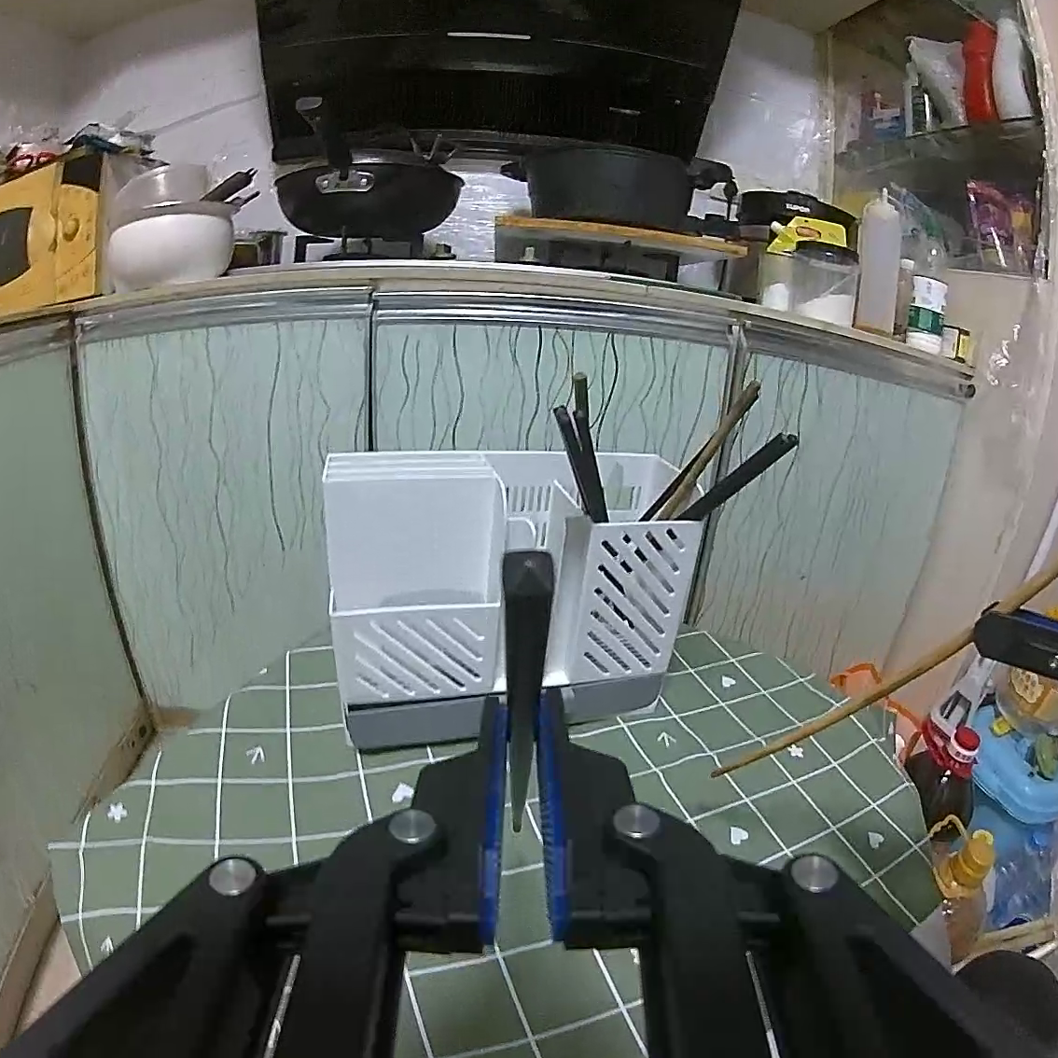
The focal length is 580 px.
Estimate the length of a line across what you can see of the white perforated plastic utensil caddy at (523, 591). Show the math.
Physical size ≈ 24.0 cm
Opposite edges: (330, 602), (692, 583)
Apparent size = √((692 - 330)² + (602 - 583)²) = 362 px
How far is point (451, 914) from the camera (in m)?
0.07
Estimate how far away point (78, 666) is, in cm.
66.9
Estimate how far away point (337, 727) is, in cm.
39.3
